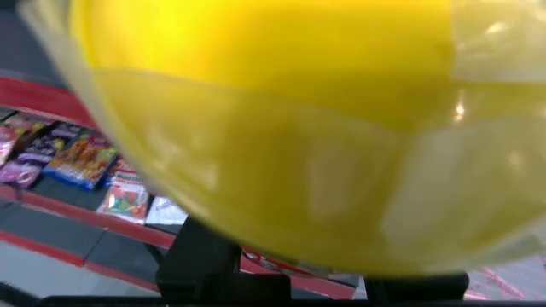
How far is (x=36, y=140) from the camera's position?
0.82m

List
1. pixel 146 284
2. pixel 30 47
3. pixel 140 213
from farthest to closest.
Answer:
pixel 146 284, pixel 140 213, pixel 30 47

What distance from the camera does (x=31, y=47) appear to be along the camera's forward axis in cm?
40.6

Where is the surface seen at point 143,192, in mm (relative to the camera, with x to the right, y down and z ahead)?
(-315, 93, 695)

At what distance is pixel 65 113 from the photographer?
352 millimetres

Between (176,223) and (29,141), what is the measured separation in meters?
0.53

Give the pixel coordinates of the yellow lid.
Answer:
(281, 111)

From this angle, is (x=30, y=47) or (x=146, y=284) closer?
(x=30, y=47)

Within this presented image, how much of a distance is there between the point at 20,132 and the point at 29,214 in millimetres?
486

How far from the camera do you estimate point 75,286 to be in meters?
1.03

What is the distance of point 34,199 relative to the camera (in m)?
0.72

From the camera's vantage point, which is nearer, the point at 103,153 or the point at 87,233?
the point at 103,153

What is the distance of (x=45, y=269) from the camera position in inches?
41.99

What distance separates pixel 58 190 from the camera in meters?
0.72

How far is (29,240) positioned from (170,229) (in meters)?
0.79

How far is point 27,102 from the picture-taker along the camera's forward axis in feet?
1.18

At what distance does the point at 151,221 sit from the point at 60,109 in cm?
38.9

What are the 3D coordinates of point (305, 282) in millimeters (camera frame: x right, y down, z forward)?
(76, 280, 613)
